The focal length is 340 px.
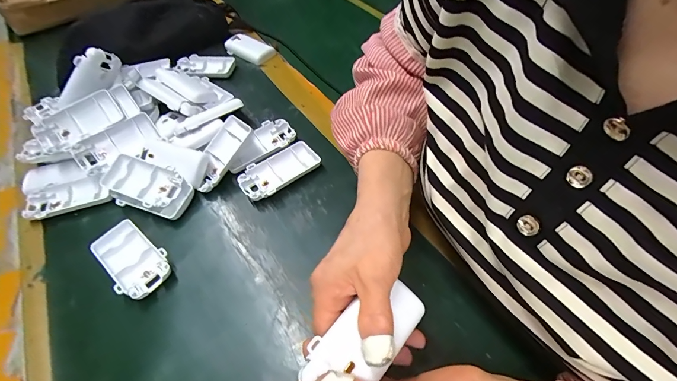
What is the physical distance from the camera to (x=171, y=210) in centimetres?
37.7

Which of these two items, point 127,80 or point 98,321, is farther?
point 127,80

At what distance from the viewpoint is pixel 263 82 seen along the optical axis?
522 mm

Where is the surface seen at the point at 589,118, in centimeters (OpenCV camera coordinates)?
(12.7, -3.6, 17.2)

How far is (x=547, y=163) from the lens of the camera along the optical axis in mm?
189

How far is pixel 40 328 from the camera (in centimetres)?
32.0

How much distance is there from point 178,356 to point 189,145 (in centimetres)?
24.5

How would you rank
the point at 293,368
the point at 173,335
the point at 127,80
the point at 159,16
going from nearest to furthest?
1. the point at 293,368
2. the point at 173,335
3. the point at 127,80
4. the point at 159,16

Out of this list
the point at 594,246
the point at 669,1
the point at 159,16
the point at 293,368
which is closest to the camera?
the point at 669,1

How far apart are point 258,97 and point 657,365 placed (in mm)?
485

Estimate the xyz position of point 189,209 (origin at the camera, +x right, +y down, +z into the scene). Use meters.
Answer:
(-0.170, 0.021, 0.388)

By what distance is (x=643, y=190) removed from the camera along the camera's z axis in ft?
0.516

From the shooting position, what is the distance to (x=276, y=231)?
0.364 m

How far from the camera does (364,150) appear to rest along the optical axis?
0.287m

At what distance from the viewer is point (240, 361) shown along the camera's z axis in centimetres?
28.9

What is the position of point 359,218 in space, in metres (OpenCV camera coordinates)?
(0.015, 0.020, 0.239)

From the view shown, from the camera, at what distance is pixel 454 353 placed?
11.05 inches

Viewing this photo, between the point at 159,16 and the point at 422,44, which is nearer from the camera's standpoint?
the point at 422,44

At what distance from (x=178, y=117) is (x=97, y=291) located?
24.2 centimetres

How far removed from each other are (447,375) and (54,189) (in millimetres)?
477

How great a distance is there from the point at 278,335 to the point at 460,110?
0.239m

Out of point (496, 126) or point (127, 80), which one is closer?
point (496, 126)

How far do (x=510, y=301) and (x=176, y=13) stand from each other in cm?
63.9
